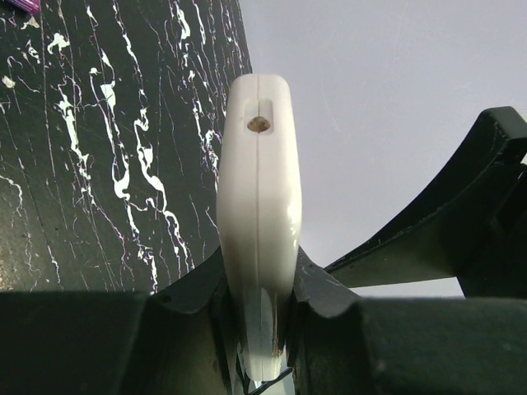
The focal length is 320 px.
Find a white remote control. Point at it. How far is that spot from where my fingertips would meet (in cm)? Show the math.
Where the fingertips would meet: at (260, 242), depth ≈ 14.9 cm
White remote control: at (257, 206), depth ≈ 6.1 cm
Ahead = object depth − fingertip depth = 6.1 − 14.9 = -8.8 cm
Right of the fingertips ≈ 0.1 cm
Down from the fingertips ≈ -1.8 cm
Distance = √(ahead² + right² + down²) = √((-8.8)² + 0.1² + (-1.8)²) = 9.0 cm
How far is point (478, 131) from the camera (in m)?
0.126
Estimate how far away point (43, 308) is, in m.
0.033
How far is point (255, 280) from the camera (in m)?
0.071
